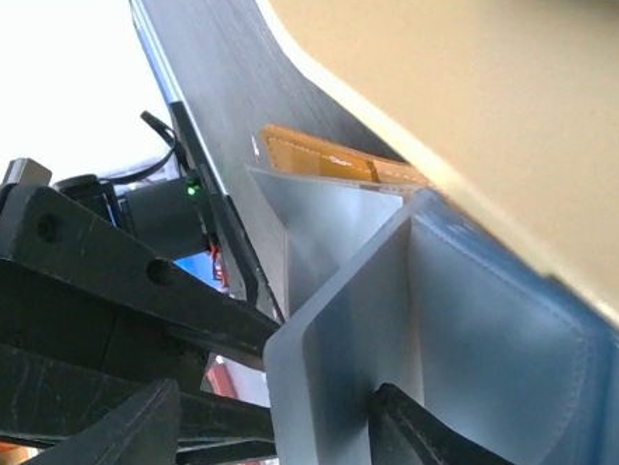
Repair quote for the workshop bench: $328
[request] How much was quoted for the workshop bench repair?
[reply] $328
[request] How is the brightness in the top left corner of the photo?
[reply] The top left corner is overexposed and looks almost pure white.
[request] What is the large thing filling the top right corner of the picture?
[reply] A smooth tan panel
[request] left or right for the spot at (523, 366)
[reply] Right.
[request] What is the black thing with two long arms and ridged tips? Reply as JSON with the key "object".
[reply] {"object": "robot gripper"}
[request] State the distance between the gripper fingertips and the spot at (348, 380).
[reply] 3.1 cm.
